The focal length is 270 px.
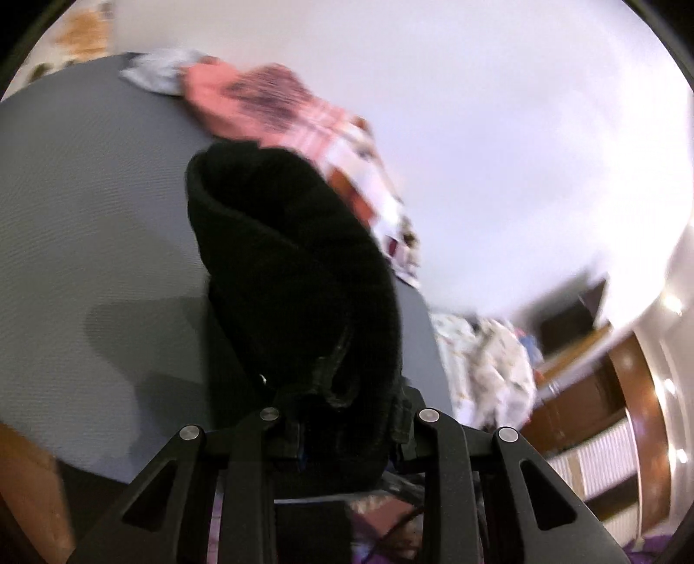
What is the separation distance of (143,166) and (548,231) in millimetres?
1224

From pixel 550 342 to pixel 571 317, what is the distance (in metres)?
0.240

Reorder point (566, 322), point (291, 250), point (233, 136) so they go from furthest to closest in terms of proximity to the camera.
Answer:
point (566, 322) > point (233, 136) > point (291, 250)

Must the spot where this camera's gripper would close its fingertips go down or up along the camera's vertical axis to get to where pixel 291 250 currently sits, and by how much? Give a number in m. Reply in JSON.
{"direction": "up", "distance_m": 0.047}

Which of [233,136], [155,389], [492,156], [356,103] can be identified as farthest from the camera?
[492,156]

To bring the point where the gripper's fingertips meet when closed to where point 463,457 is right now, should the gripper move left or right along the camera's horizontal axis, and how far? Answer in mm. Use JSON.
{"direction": "right", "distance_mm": 31}

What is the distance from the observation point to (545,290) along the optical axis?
1139mm

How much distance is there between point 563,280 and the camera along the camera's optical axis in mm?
1081

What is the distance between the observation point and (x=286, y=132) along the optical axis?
0.403 metres

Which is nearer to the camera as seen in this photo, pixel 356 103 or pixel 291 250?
pixel 291 250

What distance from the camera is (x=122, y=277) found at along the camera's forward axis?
0.632 feet

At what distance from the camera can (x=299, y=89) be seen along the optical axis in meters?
0.445

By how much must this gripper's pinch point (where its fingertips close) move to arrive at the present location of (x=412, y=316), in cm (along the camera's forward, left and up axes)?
(60.7, -18.2, -3.1)

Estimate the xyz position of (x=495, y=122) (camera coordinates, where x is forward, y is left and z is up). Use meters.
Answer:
(0.519, -0.390, 0.450)

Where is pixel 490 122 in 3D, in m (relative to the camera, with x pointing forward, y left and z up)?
(0.520, -0.373, 0.447)

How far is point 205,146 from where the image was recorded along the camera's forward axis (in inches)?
14.50

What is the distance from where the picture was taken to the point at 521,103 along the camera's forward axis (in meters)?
0.456

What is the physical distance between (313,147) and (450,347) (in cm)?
92.0

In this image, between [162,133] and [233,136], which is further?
[233,136]

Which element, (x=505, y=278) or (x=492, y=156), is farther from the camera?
(x=505, y=278)

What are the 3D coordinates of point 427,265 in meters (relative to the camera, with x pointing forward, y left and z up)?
(0.944, -0.292, 0.101)

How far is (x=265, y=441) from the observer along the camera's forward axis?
69mm

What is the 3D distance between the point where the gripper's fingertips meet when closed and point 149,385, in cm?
18.7

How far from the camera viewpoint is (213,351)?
249 millimetres

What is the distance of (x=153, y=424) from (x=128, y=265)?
0.516ft

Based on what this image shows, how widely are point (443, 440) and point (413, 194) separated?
73.7 cm

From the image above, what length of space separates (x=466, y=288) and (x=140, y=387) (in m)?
1.142
